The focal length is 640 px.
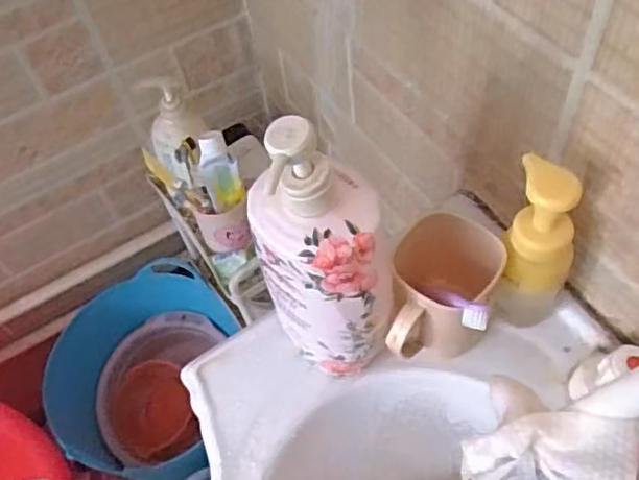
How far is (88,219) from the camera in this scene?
1.132 metres

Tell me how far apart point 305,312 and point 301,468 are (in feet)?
0.537

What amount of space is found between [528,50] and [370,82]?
28.4cm

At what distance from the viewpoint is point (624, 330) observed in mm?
558

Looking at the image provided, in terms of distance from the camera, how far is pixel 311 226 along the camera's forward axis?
0.411 m

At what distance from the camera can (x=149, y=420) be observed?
1221 millimetres

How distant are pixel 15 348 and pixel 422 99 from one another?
3.082ft

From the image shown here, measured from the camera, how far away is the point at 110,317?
49.33 inches

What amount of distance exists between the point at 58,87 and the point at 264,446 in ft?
2.097

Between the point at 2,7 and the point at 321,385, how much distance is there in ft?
2.045

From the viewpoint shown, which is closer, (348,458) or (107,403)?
(348,458)

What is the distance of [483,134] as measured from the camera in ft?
1.945

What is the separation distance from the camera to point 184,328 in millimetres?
1276

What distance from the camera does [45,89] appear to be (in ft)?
3.013

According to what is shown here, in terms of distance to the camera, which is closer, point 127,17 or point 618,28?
point 618,28

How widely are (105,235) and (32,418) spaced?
1.245 feet

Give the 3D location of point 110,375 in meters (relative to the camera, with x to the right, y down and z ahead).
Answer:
(-0.411, 0.265, 1.258)

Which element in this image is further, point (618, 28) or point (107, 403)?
point (107, 403)

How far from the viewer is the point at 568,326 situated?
0.575 meters

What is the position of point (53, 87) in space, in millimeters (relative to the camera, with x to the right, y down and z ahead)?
(-383, -220, 924)

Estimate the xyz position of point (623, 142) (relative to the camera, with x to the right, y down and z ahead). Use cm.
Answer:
(21.4, -6.9, 45.0)

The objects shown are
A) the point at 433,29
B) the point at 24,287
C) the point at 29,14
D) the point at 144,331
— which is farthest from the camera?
the point at 144,331

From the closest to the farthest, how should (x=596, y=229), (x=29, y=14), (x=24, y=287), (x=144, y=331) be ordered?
(x=596, y=229)
(x=29, y=14)
(x=24, y=287)
(x=144, y=331)
